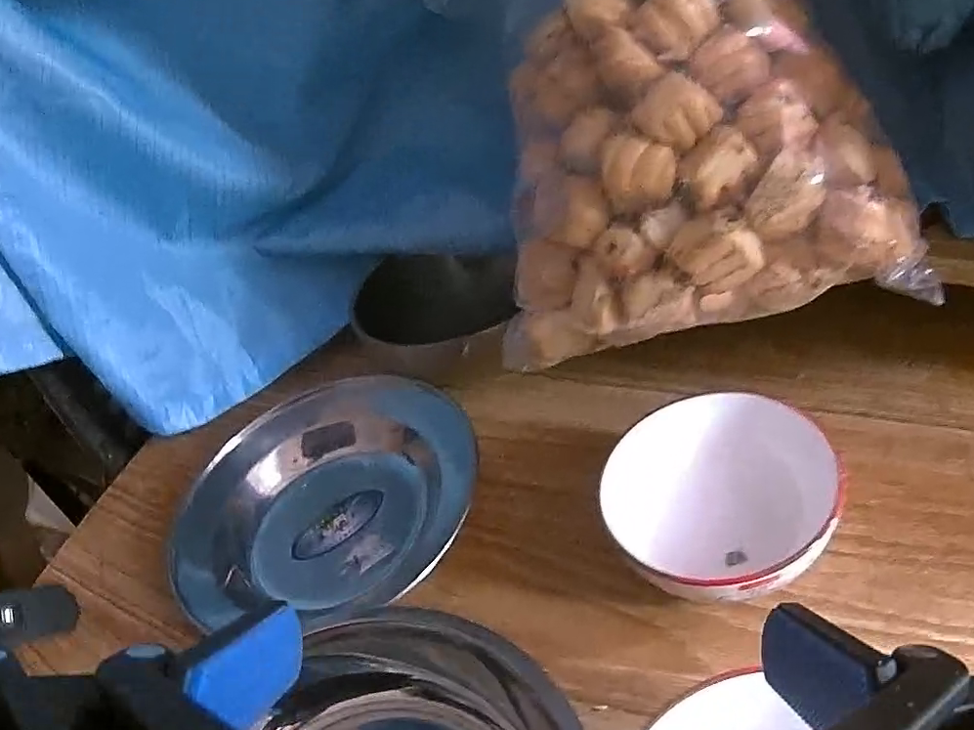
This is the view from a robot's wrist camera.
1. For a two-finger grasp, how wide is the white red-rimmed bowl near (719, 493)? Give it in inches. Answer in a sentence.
A grasp on the white red-rimmed bowl near (719, 493) requires a jaw opening of about 3.4 in.
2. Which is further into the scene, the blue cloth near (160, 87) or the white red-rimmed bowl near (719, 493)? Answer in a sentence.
When the blue cloth near (160, 87) and the white red-rimmed bowl near (719, 493) are compared by camera distance, the farther is the blue cloth.
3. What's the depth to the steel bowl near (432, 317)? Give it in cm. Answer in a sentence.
The distance between the lens and the steel bowl near (432, 317) is 38.2 cm.
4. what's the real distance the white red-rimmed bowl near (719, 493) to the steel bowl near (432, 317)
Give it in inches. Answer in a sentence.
Measured in 3D, the distance from the white red-rimmed bowl near (719, 493) to the steel bowl near (432, 317) is 7.4 in.
